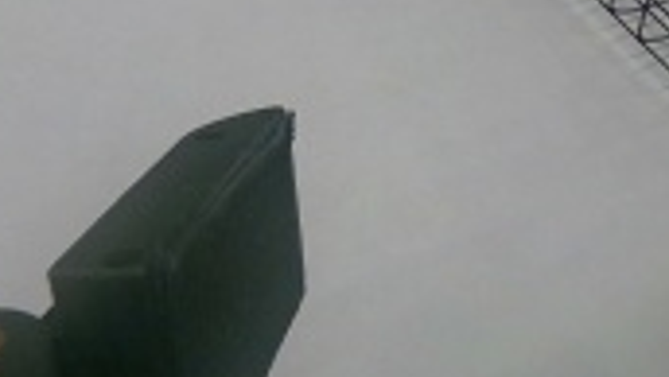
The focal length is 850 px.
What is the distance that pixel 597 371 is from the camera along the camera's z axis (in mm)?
155

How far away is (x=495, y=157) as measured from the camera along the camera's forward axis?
0.643 ft

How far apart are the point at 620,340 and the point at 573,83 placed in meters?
0.076

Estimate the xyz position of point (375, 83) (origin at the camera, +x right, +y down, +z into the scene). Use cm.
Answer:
(1.1, -2.7, 22.0)

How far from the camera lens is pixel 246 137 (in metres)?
0.097

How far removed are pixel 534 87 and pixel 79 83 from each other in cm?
11.8

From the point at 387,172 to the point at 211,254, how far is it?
119mm

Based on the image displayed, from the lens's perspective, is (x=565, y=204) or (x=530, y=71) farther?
(x=530, y=71)

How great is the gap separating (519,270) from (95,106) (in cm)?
11.8

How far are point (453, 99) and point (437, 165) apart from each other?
0.023 meters

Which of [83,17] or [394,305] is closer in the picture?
[394,305]

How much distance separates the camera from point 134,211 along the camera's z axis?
0.084 m

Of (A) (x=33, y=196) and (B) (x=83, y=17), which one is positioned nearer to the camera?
(A) (x=33, y=196)

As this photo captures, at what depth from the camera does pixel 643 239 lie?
6.80 inches

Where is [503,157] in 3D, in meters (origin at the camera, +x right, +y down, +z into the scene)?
(0.040, -0.007, 0.196)

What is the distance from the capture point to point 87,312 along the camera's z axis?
76 millimetres

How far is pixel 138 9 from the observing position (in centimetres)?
25.6

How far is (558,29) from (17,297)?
0.144 m

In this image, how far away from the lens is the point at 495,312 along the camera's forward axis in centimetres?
16.8

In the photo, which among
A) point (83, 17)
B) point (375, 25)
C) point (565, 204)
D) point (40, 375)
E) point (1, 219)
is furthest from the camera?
point (83, 17)

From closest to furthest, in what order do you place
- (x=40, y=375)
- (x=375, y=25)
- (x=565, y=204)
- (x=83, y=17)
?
1. (x=40, y=375)
2. (x=565, y=204)
3. (x=375, y=25)
4. (x=83, y=17)

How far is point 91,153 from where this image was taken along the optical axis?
0.717ft

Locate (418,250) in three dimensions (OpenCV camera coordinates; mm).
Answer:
(18, 13, 182)
